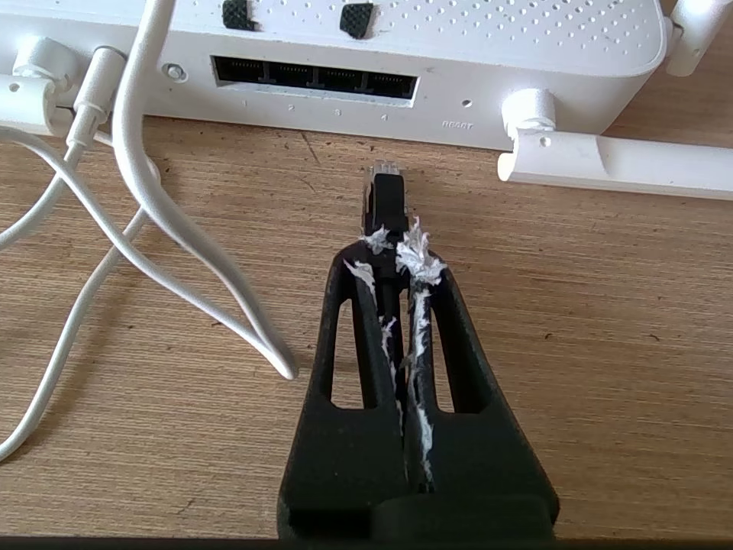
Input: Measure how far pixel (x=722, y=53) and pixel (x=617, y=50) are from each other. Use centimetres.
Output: 8.6 cm
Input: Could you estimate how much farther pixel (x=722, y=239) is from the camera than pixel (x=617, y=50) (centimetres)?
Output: 2.3 cm
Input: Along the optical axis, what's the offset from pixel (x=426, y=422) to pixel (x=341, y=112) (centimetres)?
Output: 6.4 cm
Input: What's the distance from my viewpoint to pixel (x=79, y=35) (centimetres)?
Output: 12.5 cm
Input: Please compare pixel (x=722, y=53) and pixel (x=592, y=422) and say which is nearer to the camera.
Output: pixel (x=592, y=422)
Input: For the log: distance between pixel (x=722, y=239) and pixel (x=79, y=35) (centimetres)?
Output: 19.0 cm
